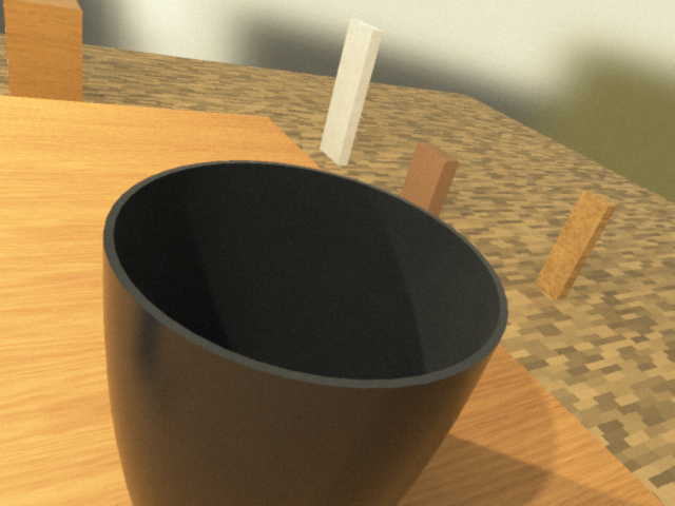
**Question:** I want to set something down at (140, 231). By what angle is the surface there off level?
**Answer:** About 88 degrees

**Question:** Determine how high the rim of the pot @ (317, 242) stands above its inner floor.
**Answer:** About 19.3 cm

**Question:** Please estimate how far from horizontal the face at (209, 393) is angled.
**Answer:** About 89 degrees

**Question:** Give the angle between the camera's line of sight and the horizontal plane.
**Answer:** About 29 degrees

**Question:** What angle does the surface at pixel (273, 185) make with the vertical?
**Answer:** About 1 degree

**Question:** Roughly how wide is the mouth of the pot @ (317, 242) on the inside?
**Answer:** About 21.6 cm

